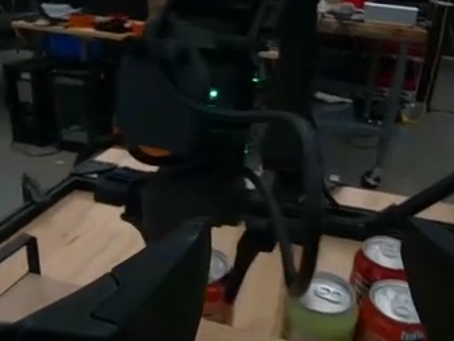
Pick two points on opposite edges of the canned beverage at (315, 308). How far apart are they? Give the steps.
Actual size ≈ 5.9 cm
Edge pixels: (288, 302), (357, 319)
Size in pixels = √((357 − 288)² + (319 − 302)²) = 71 px
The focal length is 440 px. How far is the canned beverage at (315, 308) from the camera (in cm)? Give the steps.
Depth = focal length × actual size / size in pixels = 440 × 5.9 / 71 = 36.6 cm
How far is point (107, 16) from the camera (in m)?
2.94
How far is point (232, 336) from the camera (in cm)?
28.5
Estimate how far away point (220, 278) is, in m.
0.37
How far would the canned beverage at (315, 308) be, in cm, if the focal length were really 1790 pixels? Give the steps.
Depth = focal length × actual size / size in pixels = 1790 × 5.9 / 71 = 148.7 cm
